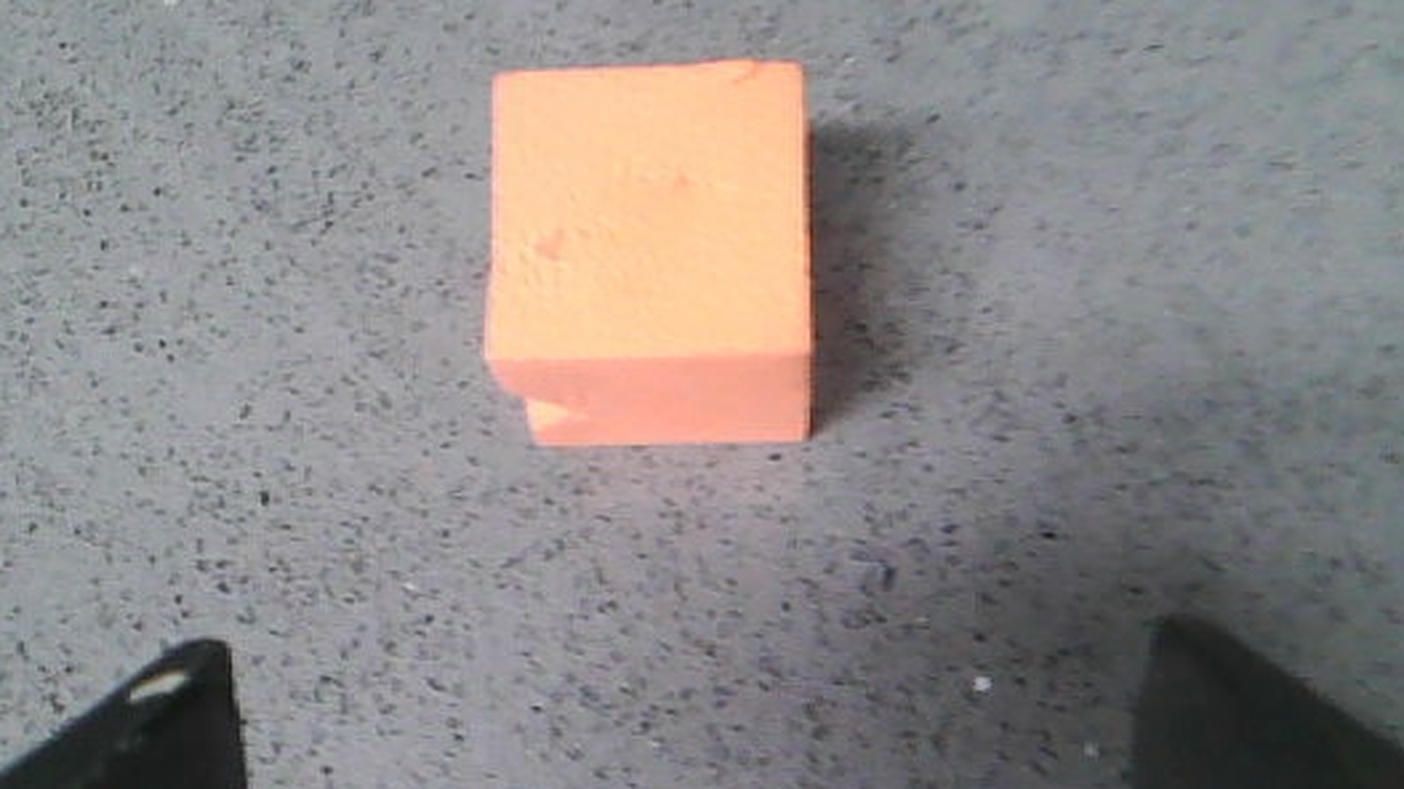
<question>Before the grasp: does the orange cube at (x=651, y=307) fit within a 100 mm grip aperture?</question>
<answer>yep</answer>
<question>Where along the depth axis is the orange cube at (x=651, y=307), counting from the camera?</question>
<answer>approx. 237 mm</answer>
